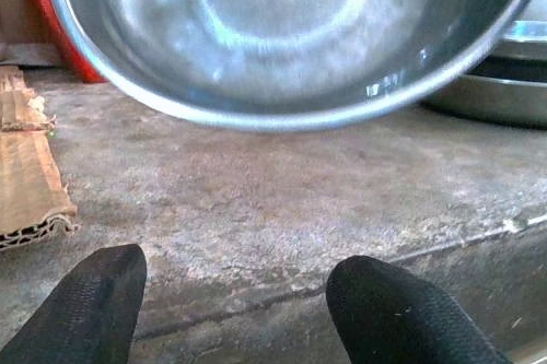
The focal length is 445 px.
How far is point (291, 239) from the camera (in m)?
0.156
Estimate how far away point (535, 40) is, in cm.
25.2
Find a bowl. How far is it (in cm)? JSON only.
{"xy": [294, 40], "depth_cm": 17.1}
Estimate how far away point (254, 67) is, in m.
0.175
